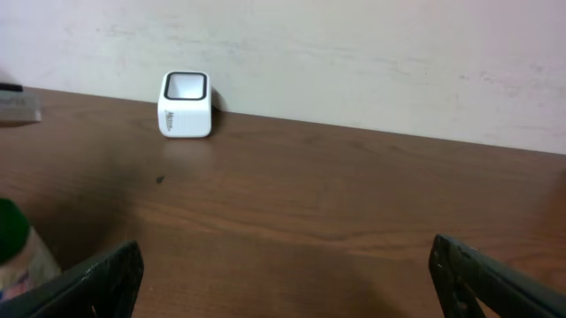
Compared to the spot at pixel (65, 140), how much farther from the lens is the spot at pixel (258, 107)?
[A] 5.3 inches
[B] 2.6 inches
[C] 10.6 inches
[A] 5.3 inches
Tell which is farther away: the spot at pixel (451, 241) or the spot at pixel (35, 29).
[A] the spot at pixel (451, 241)
[B] the spot at pixel (35, 29)
[B] the spot at pixel (35, 29)
Which has the larger distance to the camera, the spot at pixel (260, 150) or the spot at pixel (187, 192)?
[A] the spot at pixel (260, 150)
[B] the spot at pixel (187, 192)
[A] the spot at pixel (260, 150)
How much distance separates the camera from the spot at pixel (193, 177)?
[A] 2.1 inches
[B] 8.2 inches
[C] 16.1 inches
[D] 4.1 inches
[C] 16.1 inches
Measure the straight-line distance from the spot at pixel (65, 140) to the spot at pixel (451, 241).
[A] 10.4 inches
[B] 21.8 inches
[C] 45.8 inches
[B] 21.8 inches
